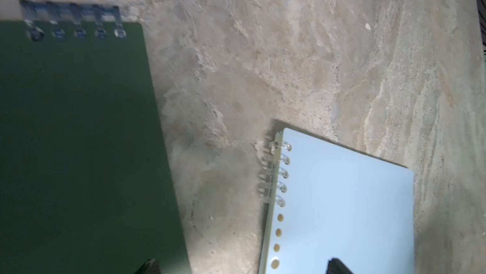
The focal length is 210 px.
### Should an alarm that triggers when the dark green notebook at (59, 202) is right of the gripper in the camera view stay silent?
yes

### Which edge should a side-to-side scan start from, left or right, if the dark green notebook at (59, 202) is meant to come ahead of the light blue notebook at (342, 195)?
left

